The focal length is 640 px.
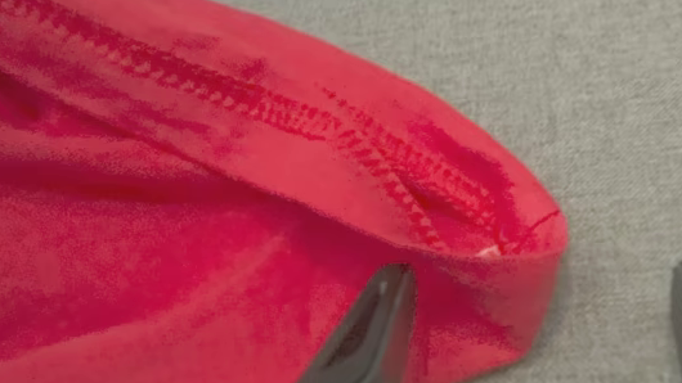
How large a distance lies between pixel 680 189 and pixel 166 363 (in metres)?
0.10

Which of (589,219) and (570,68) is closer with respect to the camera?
(589,219)

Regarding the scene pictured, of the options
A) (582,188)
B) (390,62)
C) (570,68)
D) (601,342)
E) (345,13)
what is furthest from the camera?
(345,13)

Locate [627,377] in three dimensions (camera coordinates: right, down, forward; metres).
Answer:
(0.046, 0.031, 0.097)

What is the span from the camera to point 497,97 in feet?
0.49

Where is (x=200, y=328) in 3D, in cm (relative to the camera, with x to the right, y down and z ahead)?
(-2.4, 2.4, 12.3)

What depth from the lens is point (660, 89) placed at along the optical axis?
0.13 m

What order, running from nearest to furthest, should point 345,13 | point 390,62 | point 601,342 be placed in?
point 601,342, point 390,62, point 345,13

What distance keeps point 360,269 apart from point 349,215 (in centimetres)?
1.1

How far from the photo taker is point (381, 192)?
0.382 feet

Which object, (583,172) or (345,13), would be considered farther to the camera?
(345,13)

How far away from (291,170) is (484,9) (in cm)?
8.6

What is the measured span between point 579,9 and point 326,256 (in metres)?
0.10

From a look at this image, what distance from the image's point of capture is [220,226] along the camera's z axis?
0.13m

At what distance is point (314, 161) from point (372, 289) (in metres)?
0.03

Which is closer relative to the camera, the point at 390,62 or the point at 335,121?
the point at 335,121

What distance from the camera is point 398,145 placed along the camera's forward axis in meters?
0.12

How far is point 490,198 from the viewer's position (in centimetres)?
11.4

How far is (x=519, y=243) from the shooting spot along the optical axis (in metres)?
0.11

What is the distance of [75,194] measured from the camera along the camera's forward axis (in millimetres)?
142

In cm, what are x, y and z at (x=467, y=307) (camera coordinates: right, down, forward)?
(2.1, 2.0, 10.8)

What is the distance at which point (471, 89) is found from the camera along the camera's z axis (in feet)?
0.51
